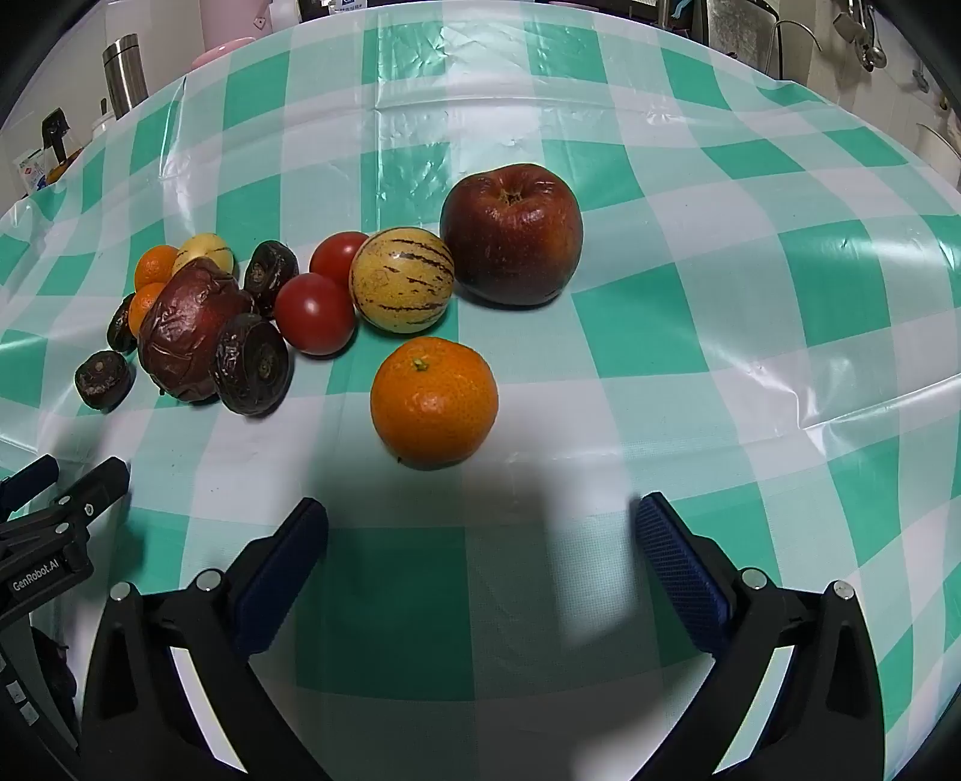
(1) Viewing this photo upside down, on which side of the dark brown fruit @ (251,359) does the orange fruit @ (432,392) appear: left or right?
Solution: left
(2) Suppose this picture is shown in an ordinary, unmirrored preview. Does the orange fruit @ (432,392) appear on the right or left side of the dark brown fruit @ (251,359)?
Solution: right
